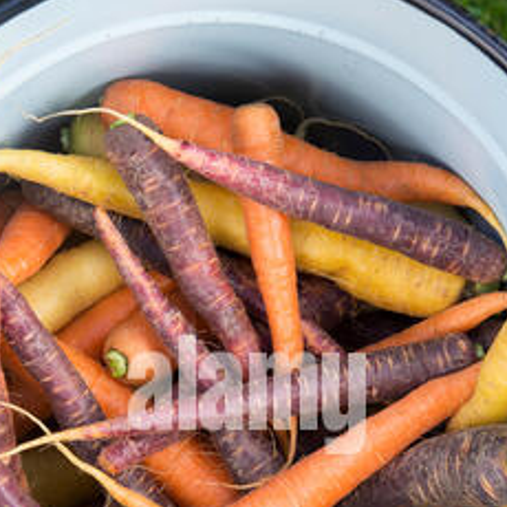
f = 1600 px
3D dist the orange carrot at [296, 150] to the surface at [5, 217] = 4.6 in
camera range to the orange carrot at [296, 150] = 24.0 in
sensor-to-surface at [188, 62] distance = 23.8 in
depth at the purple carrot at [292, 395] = 23.1 in
